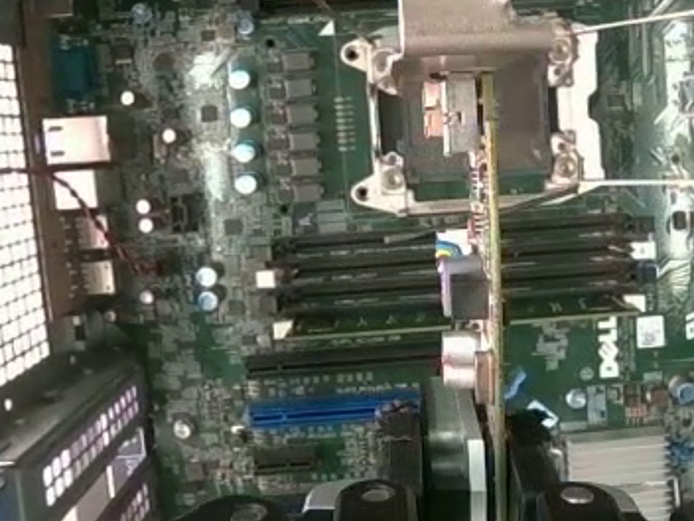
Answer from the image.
the surface at [176, 281] distance to camera: 33 centimetres
the surface at [669, 162] distance to camera: 30 centimetres
the surface at [407, 261] distance to camera: 32 centimetres
the surface at [58, 247] distance to camera: 30 centimetres
the surface at [681, 117] distance to camera: 30 centimetres
the surface at [675, 348] distance to camera: 32 centimetres
the surface at [383, 223] camera distance: 32 centimetres
